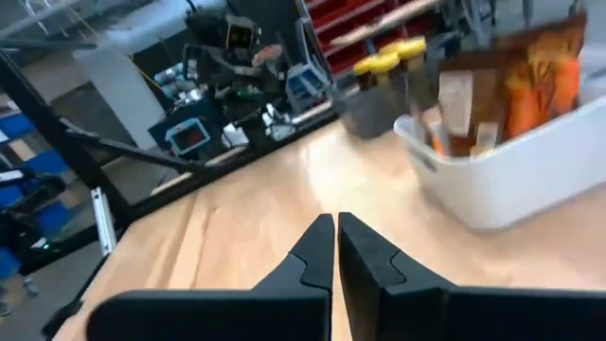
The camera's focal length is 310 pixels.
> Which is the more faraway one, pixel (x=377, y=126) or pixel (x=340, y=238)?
Pixel (x=377, y=126)
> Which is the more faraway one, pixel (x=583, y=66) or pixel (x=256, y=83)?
Pixel (x=256, y=83)
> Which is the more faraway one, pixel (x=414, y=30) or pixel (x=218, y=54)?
Pixel (x=414, y=30)
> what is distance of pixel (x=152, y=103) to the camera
4705 mm
